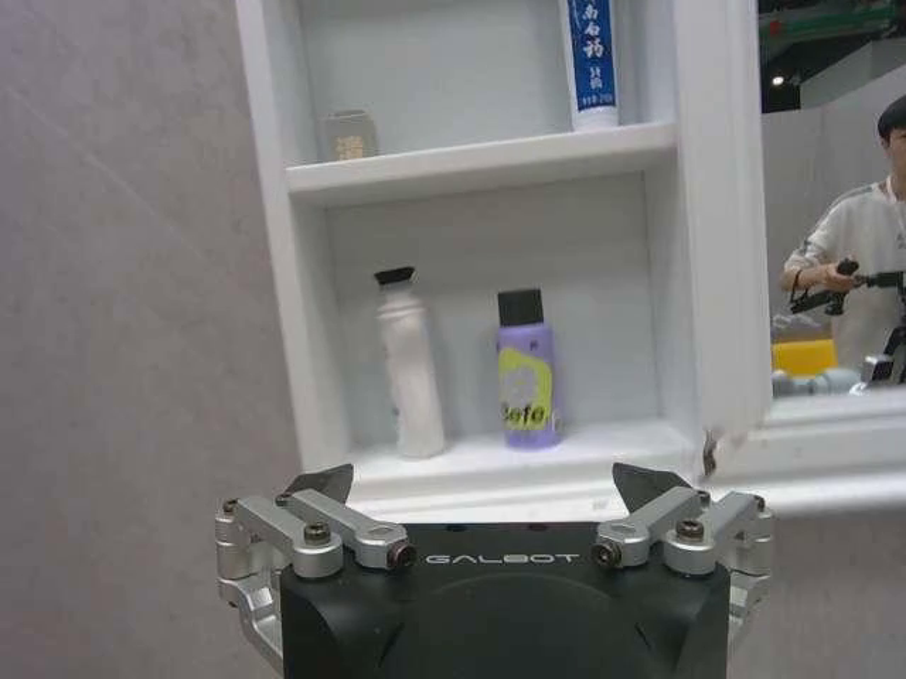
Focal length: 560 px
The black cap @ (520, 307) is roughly 1.2 in across.
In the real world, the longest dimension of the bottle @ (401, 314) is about 5.7 in.
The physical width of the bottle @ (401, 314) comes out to 1.4 in.
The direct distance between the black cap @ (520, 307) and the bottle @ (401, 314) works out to 3.5 in.
